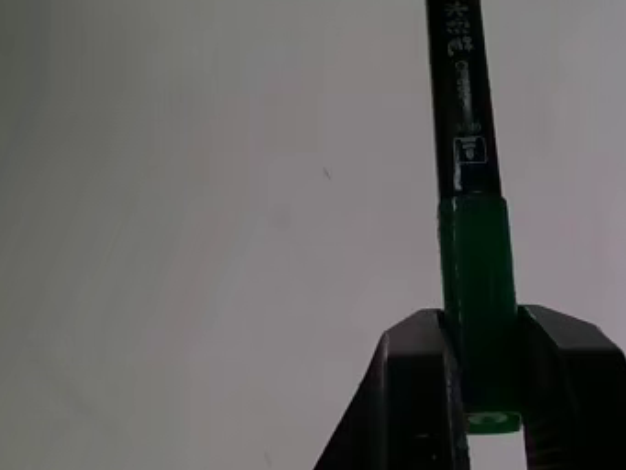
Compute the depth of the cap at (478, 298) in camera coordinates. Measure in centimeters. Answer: 9.6 cm
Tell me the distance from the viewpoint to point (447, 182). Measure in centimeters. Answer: 10.4 cm
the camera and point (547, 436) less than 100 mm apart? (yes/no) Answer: Yes
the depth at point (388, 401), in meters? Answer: 0.070 m
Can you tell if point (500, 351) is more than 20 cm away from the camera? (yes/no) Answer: No
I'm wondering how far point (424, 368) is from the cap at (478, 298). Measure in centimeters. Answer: 2.5 cm
